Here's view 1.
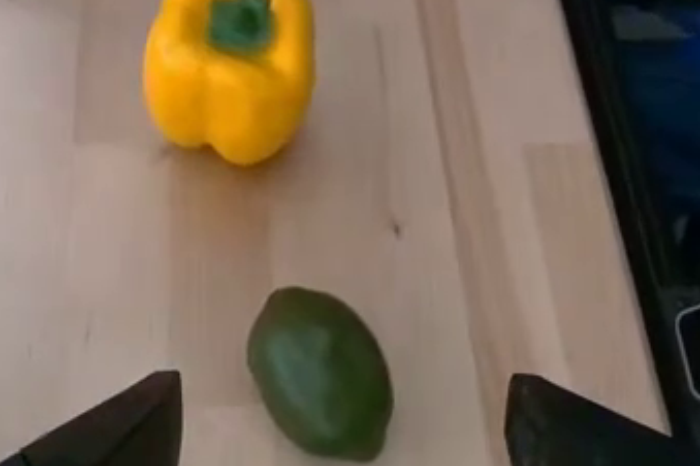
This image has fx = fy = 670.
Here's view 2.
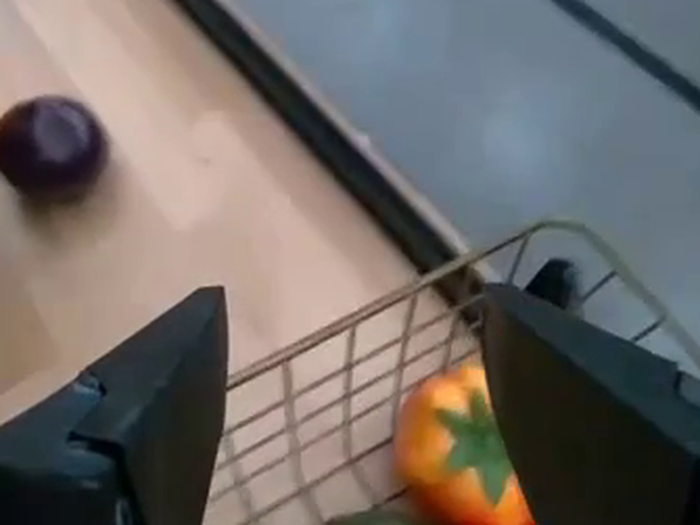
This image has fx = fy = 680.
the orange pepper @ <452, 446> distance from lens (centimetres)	30.0
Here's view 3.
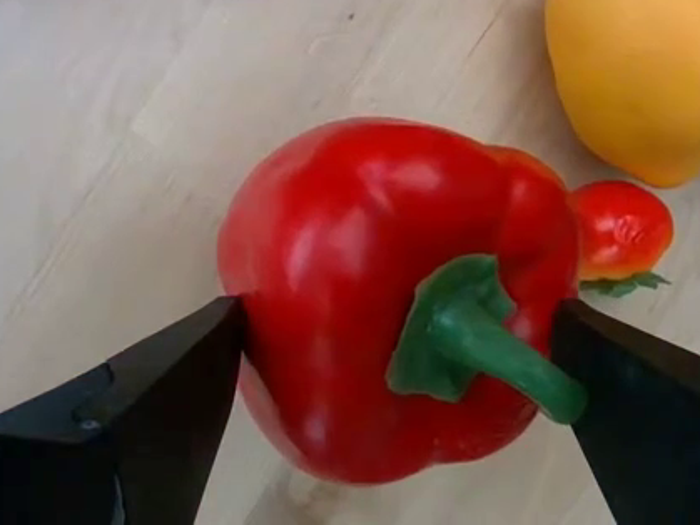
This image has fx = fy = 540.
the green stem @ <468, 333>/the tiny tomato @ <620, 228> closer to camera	green stem
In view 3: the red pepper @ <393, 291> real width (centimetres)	6.4
